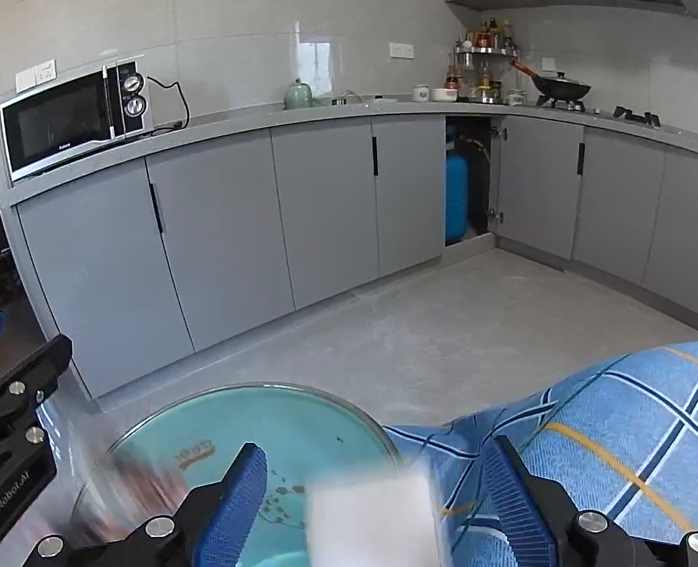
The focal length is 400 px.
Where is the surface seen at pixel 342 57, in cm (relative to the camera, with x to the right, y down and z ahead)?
(-4.9, -115.8, 183.0)

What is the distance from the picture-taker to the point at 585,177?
1.570 metres

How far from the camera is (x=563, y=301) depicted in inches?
61.93

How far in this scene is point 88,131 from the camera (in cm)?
95.7

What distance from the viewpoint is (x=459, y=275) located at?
1.843 m

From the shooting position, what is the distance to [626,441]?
18.9 cm

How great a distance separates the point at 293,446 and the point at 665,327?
1.706 m

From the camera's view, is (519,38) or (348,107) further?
(519,38)

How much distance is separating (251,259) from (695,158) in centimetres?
173.2

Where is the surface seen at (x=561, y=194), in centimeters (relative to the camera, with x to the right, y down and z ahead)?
(99.1, -45.5, 169.9)

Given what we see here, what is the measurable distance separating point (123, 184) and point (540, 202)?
1772mm

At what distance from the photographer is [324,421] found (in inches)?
11.36

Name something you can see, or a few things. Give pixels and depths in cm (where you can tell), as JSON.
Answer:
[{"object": "blue checked table", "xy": [638, 439], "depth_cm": 18.9}, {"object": "white foam block", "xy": [376, 543]}, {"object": "teal bin", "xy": [220, 439], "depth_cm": 30.8}]

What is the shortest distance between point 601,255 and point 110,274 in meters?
1.952

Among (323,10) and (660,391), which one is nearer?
(660,391)

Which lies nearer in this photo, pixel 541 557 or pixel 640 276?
pixel 541 557

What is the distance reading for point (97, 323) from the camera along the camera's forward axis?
103.5 cm

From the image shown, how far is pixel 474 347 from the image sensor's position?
132.5 cm
